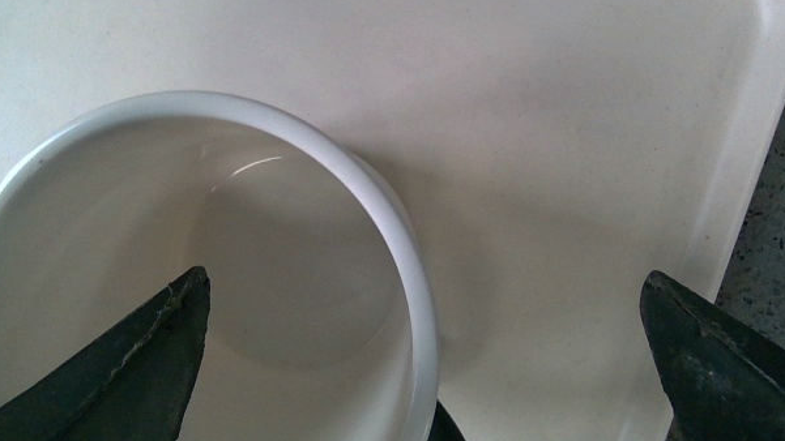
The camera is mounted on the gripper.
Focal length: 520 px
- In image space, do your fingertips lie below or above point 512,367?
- Above.
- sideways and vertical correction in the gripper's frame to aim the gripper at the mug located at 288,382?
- 41 mm to the left, then 83 mm down.
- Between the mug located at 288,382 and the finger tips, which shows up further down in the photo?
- The mug located at 288,382.
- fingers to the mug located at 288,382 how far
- Around 101 mm.
